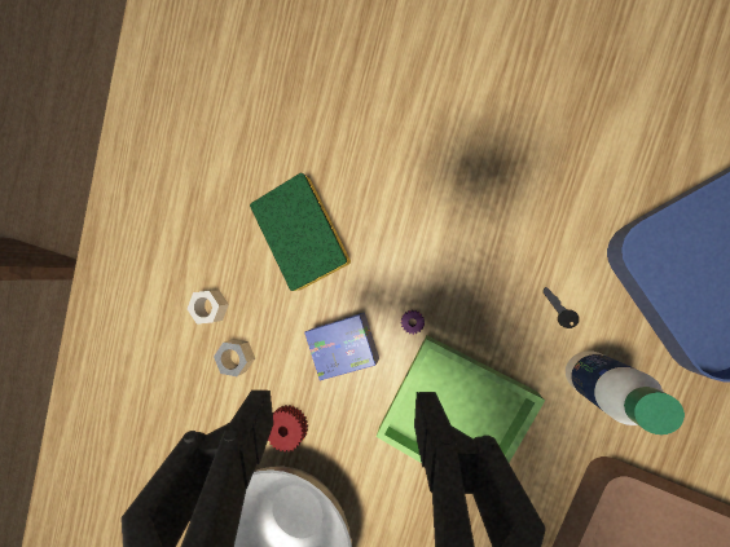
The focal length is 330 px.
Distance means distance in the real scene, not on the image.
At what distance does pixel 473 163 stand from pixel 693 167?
0.20m

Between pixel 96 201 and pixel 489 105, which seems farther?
pixel 96 201

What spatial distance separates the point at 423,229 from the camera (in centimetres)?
36.9

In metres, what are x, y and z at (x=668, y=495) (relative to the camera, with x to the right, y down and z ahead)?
(0.267, 0.197, 0.294)

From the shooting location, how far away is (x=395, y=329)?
37.3cm

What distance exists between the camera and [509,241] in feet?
1.16

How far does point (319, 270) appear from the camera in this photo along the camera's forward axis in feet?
1.19

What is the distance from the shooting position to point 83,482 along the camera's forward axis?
0.45 m

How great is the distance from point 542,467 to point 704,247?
0.26 metres

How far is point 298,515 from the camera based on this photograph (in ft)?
1.27

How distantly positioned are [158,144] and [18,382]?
1.64 meters

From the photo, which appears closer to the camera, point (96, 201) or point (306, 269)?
point (306, 269)

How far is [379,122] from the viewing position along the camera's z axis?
37.9cm

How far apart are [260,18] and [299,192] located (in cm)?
22.4

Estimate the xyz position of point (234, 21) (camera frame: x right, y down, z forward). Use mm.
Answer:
(-159, -305, 412)

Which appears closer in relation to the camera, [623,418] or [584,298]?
[623,418]

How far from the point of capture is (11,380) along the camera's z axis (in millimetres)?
1357
